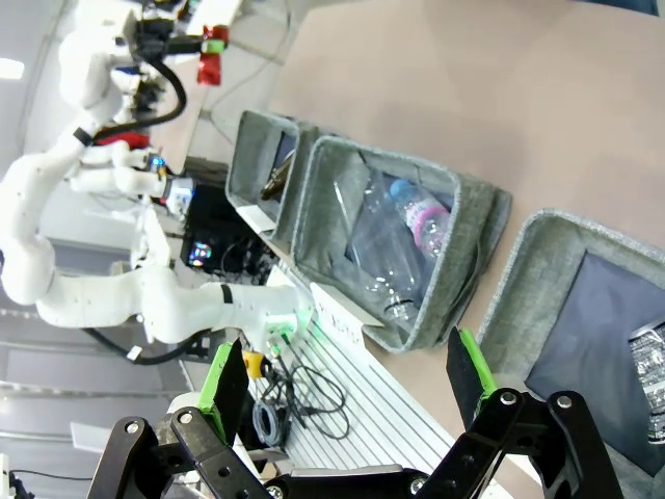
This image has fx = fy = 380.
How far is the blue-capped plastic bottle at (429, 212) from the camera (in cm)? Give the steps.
Physical size ≈ 5.2 cm
Endpoints: (406, 225), (442, 205)
Size in pixels = sqrt((442 - 406)^2 + (225 - 205)^2) = 41 px
Depth = focal length * physical size / size in pixels = 380 * 5.2 / 41 = 48.2 cm
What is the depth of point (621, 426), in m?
0.278
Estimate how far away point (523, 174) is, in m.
0.416
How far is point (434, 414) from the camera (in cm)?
47.0
